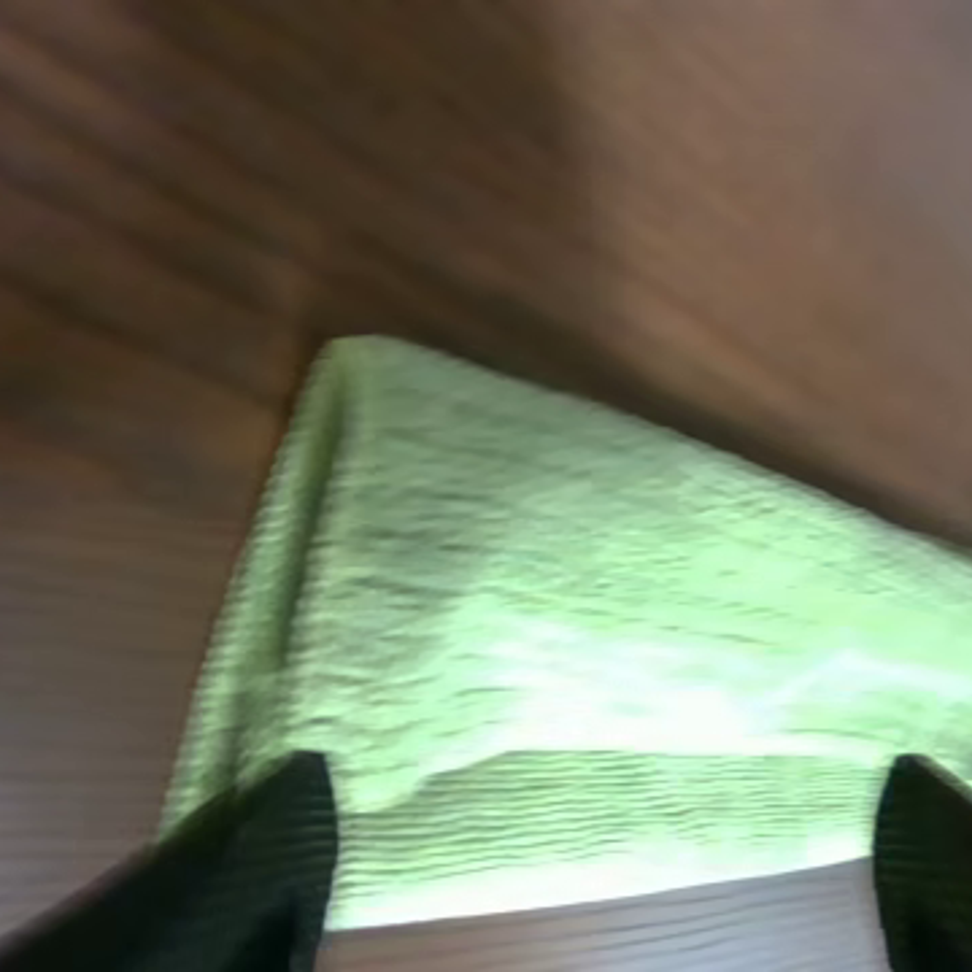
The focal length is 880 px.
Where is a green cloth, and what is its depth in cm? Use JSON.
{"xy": [611, 652], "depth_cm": 19.1}
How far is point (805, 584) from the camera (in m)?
0.23
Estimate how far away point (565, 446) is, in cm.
17.7
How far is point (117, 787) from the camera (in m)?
0.15
